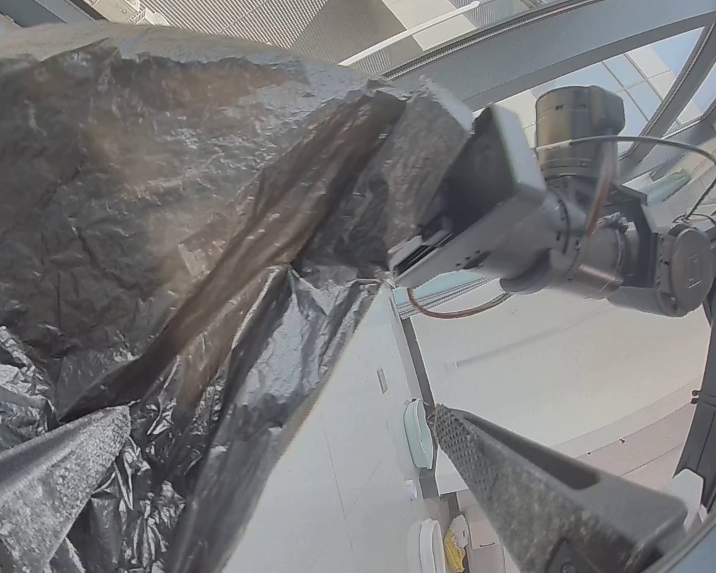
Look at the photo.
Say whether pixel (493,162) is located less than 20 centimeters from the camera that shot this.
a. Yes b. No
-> a
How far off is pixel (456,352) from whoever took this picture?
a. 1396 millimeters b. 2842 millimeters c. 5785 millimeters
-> b
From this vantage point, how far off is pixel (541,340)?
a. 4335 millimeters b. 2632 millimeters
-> b
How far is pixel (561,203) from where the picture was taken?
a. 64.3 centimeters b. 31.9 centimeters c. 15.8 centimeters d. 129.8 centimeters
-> c
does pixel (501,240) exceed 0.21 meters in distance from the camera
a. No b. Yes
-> a
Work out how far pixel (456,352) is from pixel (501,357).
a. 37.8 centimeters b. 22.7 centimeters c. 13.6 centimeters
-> a
